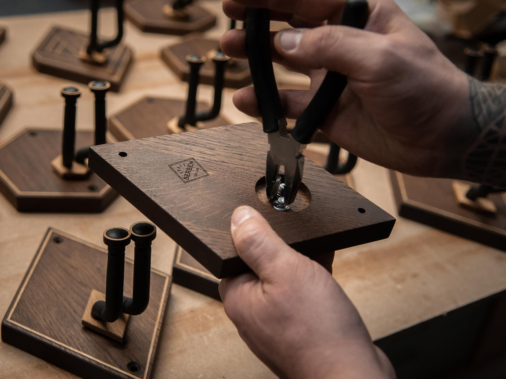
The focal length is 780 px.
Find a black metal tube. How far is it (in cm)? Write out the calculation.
Pixel: (113, 276)
Endpoints: (107, 321), (120, 227)
Span in the image = √((120 - 107)² + (321 - 227)²) = 95 px
True span ≈ 8.5 cm
Depth = focal length × true span / span in the image = 780 × 8.5 / 95 = 69.8 cm
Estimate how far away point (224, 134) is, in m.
0.789
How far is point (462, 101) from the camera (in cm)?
68.0
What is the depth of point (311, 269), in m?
0.648
